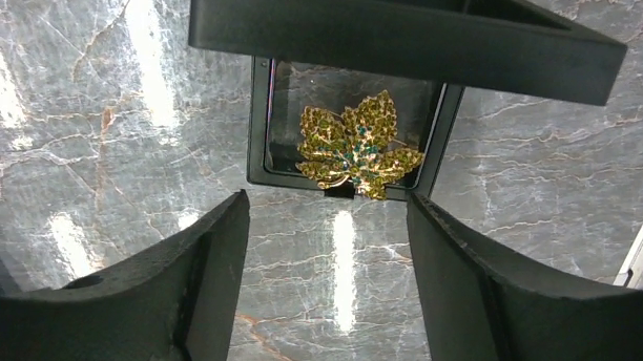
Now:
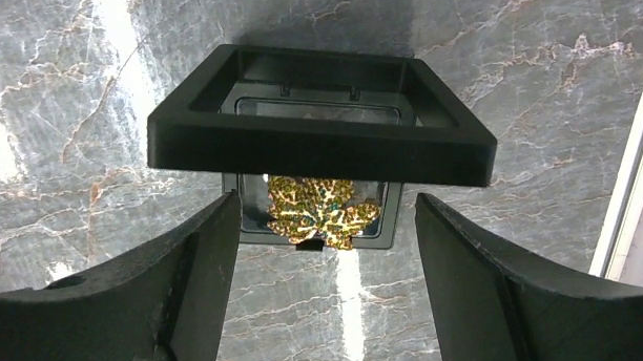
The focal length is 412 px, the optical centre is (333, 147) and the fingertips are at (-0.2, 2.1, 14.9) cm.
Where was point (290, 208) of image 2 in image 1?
[324, 148]
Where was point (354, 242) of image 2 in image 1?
[388, 192]
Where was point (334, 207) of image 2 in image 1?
[372, 150]
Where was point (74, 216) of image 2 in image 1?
[83, 143]
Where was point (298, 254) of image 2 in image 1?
[324, 203]
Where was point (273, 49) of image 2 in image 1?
out of view
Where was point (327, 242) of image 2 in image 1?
[359, 190]
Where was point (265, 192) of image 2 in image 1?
[297, 128]
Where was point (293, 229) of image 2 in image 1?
[324, 172]
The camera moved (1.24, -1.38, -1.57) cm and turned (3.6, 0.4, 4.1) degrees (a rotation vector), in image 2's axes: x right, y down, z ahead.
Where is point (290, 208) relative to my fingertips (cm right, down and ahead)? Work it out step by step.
Match in image 1: (324, 148)
Lens distortion: small
Corrected for the turn = (324, 148) rotated by (-3.6, -0.4, -4.1) degrees = (322, 175)
Shift in y = 175 - 208 = -33 px
Pixels from centre = 175 - 147 = 28 px
Depth = (focal length * move down - pixels from centre * move ahead) / shift = (412 * (-1.38) - 28 * (-1.57)) / (-33) = (-568.56 - (-43.96)) / (-33) = -524.6 / (-33) = 15.9 cm
Right of the camera = (x - centre x) * depth / focal length = (290 - 333) * 15.9 / 412 = -1.7 cm
Down from the camera = (y - centre y) * depth / focal length = (208 - 147) * 15.9 / 412 = 2.4 cm
Offset = (right, down, depth) - fingertips = (-1.7, 2.4, 15.9) - (-0.2, 2.1, 14.9) = (-1.5, 0.3, 1.0) cm
If I closed now, would that point be between the fingertips? yes
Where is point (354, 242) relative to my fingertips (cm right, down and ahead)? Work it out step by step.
Match in image 1: (388, 192)
Lens distortion: small
Corrected for the turn = (388, 192) rotated by (-3.6, -0.4, -4.1) degrees = (390, 214)
Shift in x = 390 - 354 = 36 px
Pixels from centre = 390 - 333 = 57 px
Depth = (focal length * move right - pixels from centre * move ahead) / shift = (412 * 1.24 - 57 * (-1.57)) / 36 = (510.88 - (-89.49)) / 36 = 600.37 / 36 = 16.7 cm
Right of the camera = (x - centre x) * depth / focal length = (354 - 333) * 16.7 / 412 = 0.9 cm
Down from the camera = (y - centre y) * depth / focal length = (242 - 147) * 16.7 / 412 = 3.9 cm
Offset = (right, down, depth) - fingertips = (0.9, 3.9, 16.7) - (-0.2, 2.1, 14.9) = (1.1, 1.8, 1.8) cm
If I closed now, would that point be between the fingertips? no
